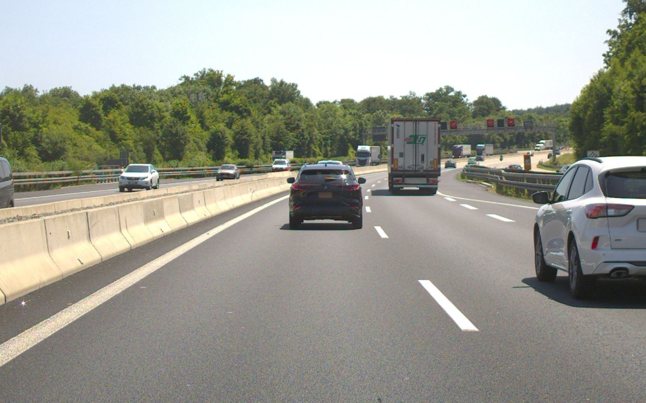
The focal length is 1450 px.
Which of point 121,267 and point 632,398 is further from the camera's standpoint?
point 121,267

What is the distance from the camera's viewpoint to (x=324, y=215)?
3399 centimetres

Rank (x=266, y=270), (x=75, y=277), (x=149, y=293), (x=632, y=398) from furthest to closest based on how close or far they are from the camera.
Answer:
1. (x=266, y=270)
2. (x=75, y=277)
3. (x=149, y=293)
4. (x=632, y=398)

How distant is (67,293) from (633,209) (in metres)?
6.79

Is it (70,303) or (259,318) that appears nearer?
(259,318)

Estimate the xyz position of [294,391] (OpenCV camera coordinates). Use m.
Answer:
(-0.19, 1.29, 9.95)

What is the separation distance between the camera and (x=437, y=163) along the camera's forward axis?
245 ft

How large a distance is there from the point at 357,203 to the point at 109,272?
46.3 feet

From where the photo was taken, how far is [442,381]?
10434mm

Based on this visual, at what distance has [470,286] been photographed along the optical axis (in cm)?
1854

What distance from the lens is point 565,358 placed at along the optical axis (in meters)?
11.6

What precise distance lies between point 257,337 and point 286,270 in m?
7.95

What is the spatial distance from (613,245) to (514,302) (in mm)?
1782

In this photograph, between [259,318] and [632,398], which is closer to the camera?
[632,398]

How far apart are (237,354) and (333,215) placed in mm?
22518

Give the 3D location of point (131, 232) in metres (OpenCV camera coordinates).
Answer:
(-3.43, 0.56, 25.92)

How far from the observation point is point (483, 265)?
2238 centimetres

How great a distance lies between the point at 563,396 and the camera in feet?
32.1

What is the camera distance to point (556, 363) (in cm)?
1129

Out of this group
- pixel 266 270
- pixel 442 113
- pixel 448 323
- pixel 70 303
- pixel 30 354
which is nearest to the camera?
pixel 30 354

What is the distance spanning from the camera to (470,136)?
2944 inches

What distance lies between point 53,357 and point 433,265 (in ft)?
37.3

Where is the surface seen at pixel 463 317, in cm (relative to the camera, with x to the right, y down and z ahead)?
(142, 116, 1470)
